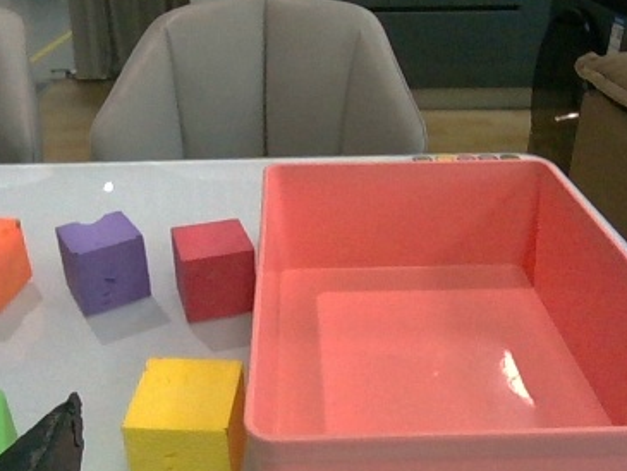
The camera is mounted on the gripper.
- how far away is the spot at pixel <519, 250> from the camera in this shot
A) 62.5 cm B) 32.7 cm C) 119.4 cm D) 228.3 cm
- A) 62.5 cm
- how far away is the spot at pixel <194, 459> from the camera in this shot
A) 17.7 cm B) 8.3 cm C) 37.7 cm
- C) 37.7 cm
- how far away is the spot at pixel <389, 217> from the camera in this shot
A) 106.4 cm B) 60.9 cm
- B) 60.9 cm
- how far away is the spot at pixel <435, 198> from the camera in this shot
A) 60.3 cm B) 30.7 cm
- A) 60.3 cm
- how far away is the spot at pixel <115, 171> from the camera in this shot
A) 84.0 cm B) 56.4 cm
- A) 84.0 cm
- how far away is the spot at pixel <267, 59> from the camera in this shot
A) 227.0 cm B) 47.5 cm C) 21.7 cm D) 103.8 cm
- D) 103.8 cm
